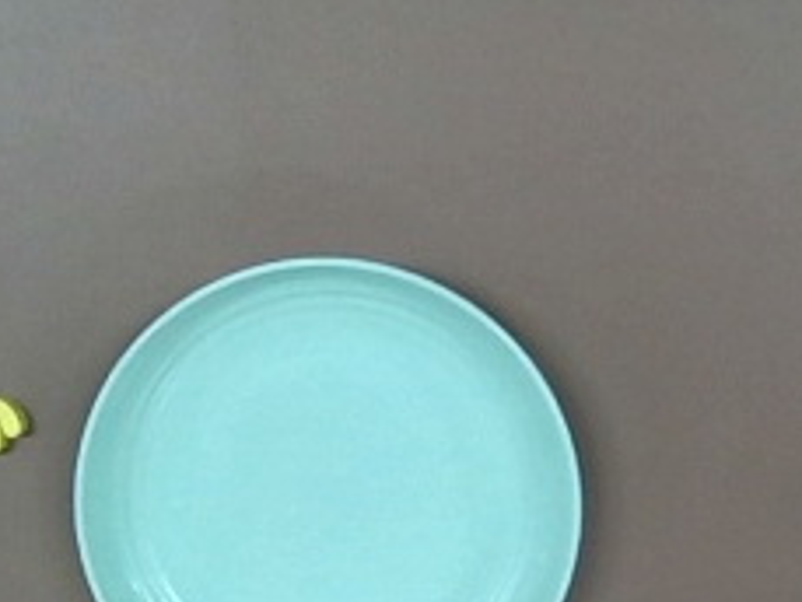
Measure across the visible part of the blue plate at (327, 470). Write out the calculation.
True span ~ 19.8 cm
Edges: (75, 505), (579, 505)
Span in pixels = 579 - 75 = 504 px
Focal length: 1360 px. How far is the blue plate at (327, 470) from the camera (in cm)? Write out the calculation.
Depth = focal length * true span / span in pixels = 1360 * 19.8 / 504 = 53.4 cm
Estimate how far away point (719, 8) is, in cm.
52.4
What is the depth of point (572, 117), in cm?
53.1
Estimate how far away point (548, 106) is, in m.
0.53
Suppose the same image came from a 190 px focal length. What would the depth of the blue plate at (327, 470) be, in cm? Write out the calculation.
Depth = focal length * true span / span in pixels = 190 * 19.8 / 504 = 7.5 cm
